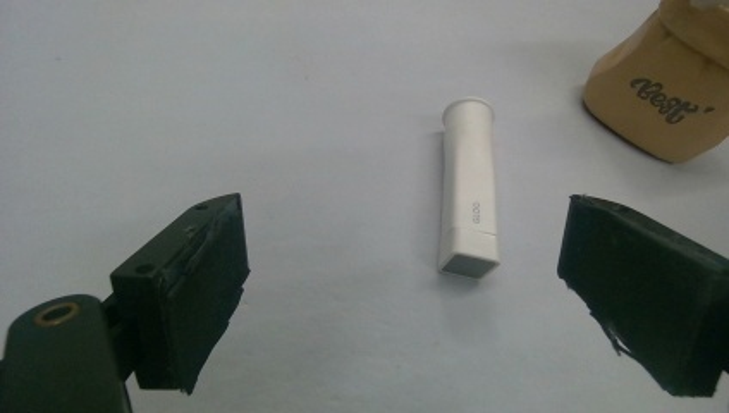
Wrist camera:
If the gripper drifted off the smooth white plastic tube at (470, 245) and ended up over the tan cup, which way did it drift, left or right?
[1] right [2] left
-> [1] right
To decrease the gap between the smooth white plastic tube and the tan cup by moving only the smooth white plastic tube, do I sweep it left or right in the image?
[1] left [2] right
-> [2] right
